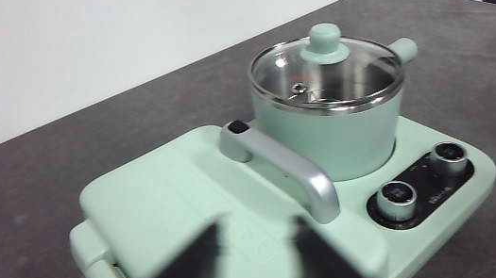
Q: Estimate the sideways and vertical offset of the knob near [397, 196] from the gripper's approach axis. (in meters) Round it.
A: right 0.12 meters / down 0.12 meters
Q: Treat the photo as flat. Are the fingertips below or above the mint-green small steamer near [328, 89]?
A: below
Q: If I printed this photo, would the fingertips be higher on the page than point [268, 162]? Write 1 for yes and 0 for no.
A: 0
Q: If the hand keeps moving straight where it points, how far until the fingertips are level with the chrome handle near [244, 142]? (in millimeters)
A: 253 millimeters
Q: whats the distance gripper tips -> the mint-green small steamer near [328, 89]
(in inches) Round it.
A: 13 inches
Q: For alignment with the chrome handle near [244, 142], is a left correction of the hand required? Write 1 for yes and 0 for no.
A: 1
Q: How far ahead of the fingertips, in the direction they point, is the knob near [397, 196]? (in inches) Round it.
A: 9 inches
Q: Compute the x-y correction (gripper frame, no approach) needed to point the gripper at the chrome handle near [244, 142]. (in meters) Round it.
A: left 0.01 meters / down 0.08 meters
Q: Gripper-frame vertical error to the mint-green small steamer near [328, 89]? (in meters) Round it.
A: down 0.04 meters
